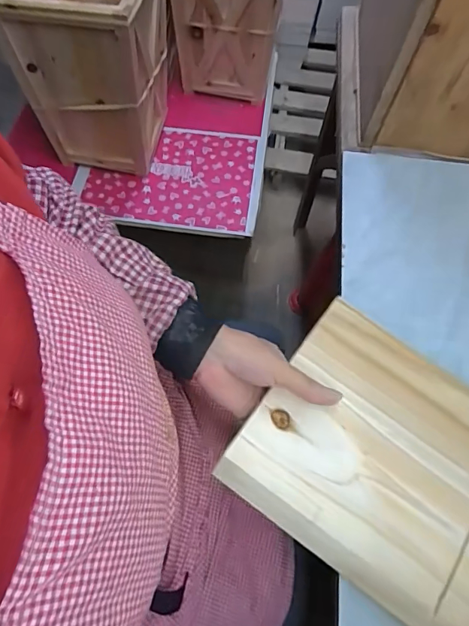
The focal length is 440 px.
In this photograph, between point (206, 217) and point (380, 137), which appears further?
point (206, 217)

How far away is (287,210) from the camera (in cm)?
144.8

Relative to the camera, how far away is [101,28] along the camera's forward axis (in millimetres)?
616

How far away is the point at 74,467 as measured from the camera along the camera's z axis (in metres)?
0.199

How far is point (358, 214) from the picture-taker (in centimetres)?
58.6

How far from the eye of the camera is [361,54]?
686 mm

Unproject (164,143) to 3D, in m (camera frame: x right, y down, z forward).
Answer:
(-0.169, -0.406, 0.992)

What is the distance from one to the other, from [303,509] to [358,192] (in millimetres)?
398

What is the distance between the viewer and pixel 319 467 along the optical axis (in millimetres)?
423

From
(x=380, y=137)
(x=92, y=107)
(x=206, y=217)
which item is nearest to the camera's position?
(x=380, y=137)

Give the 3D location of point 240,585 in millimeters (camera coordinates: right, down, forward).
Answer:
(4, 312, 537)

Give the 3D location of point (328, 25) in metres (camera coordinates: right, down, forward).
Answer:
(0.357, -1.111, 1.626)

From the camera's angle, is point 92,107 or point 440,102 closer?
point 440,102

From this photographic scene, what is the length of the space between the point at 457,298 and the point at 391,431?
0.209 meters

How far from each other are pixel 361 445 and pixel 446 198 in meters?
0.365

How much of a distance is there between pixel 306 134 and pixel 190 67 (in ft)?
2.088

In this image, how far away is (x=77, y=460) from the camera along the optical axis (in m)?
0.201

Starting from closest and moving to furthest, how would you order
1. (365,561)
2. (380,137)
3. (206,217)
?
(365,561) → (380,137) → (206,217)

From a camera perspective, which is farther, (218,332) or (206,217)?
(206,217)

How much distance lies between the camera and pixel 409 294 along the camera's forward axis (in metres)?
0.552

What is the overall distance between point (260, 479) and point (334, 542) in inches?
3.05

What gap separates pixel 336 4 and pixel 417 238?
55.40 inches

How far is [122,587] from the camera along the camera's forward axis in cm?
22.5
